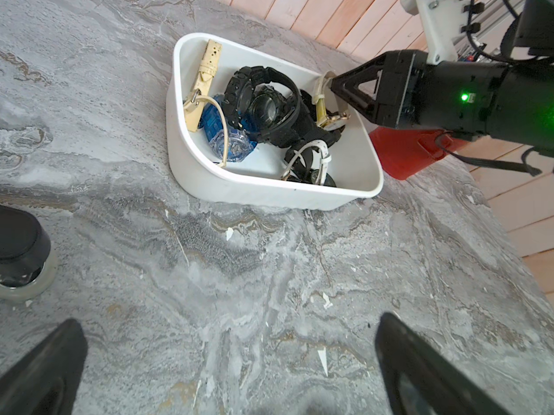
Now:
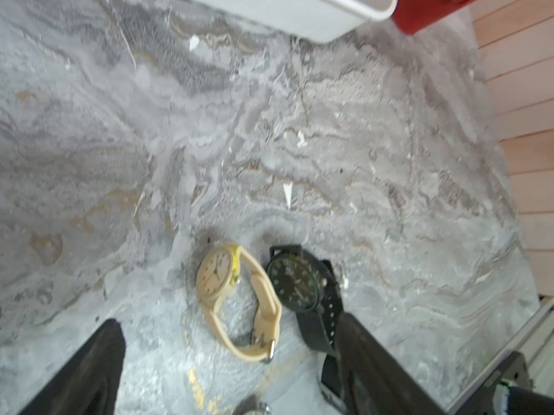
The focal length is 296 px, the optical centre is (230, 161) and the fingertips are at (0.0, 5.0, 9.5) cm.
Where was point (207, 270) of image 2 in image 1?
out of view
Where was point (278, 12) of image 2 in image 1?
[291, 201]
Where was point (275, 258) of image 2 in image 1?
out of view
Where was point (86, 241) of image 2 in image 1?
out of view
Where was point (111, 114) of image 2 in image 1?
[172, 311]
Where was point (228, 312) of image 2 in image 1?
out of view
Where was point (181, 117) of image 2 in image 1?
[225, 301]
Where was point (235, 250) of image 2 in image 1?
out of view
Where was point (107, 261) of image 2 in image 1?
out of view
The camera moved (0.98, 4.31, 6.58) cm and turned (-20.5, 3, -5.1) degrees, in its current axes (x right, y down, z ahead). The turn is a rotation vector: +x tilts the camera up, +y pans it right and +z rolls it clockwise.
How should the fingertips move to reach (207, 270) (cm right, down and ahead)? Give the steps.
In image 1: out of view, so can't triangulate
Depth by eye: about 18.2 cm
Right of the camera: about -1.4 cm
Down from the camera: about 6.3 cm
Offset = (right, down, depth) - fingertips = (-1.4, 6.3, 18.2) - (0.0, 5.0, 9.5) = (-1.4, 1.3, 8.7) cm
Would the fingertips close on that exact spot? no
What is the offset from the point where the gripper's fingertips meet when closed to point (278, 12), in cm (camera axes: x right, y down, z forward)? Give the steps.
In image 1: (291, 201)
Lens distortion: small, but non-square pixels can throw off triangulation
Depth by eye: about 22.7 cm
Right of the camera: about 3.7 cm
Down from the camera: about -10.7 cm
Offset = (right, down, depth) - fingertips = (3.7, -10.7, 22.7) - (0.0, 5.0, 9.5) = (3.7, -15.7, 13.2) cm
Would the fingertips close on that exact spot? no
